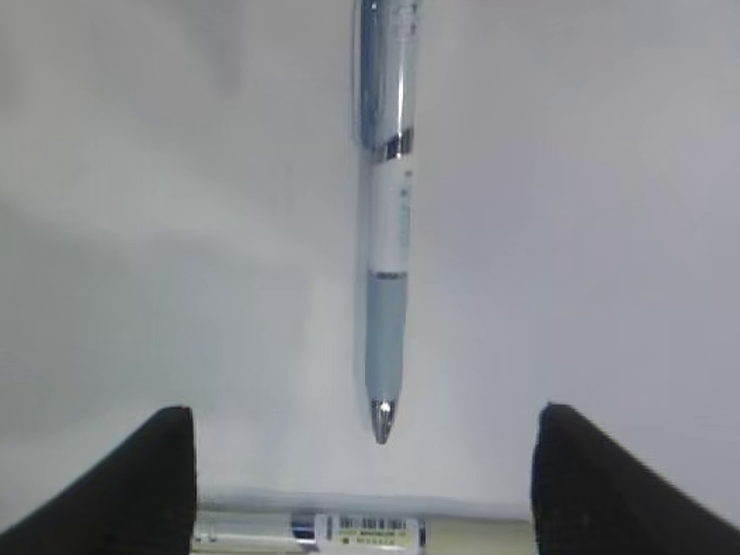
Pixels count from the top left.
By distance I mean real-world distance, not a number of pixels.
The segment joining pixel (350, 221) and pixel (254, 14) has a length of 6.3 cm.
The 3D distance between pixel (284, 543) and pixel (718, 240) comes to 16.1 cm.
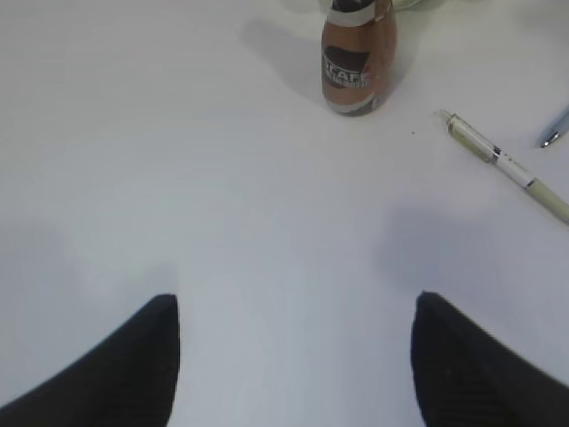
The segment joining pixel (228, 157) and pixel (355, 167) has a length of 11.3 cm.
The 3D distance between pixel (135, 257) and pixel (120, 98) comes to 16.0 cm.
